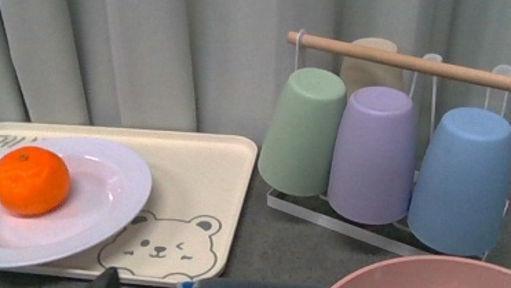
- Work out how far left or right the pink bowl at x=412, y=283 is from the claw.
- 96 millimetres to the right, roughly.
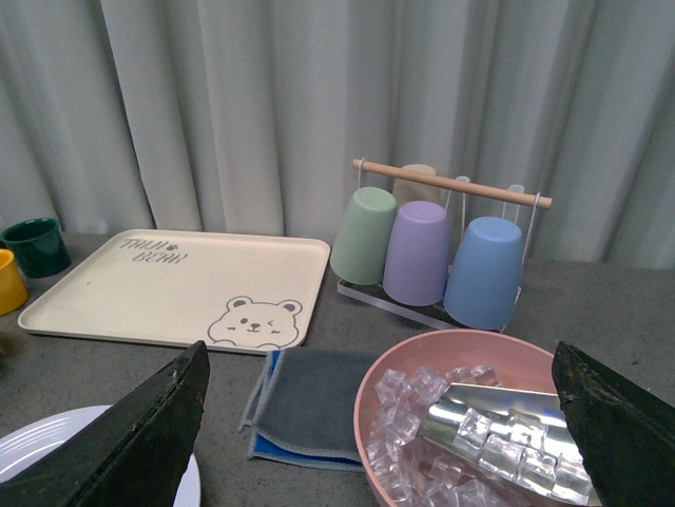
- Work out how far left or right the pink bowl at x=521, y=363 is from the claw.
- 155 millimetres to the right, roughly.
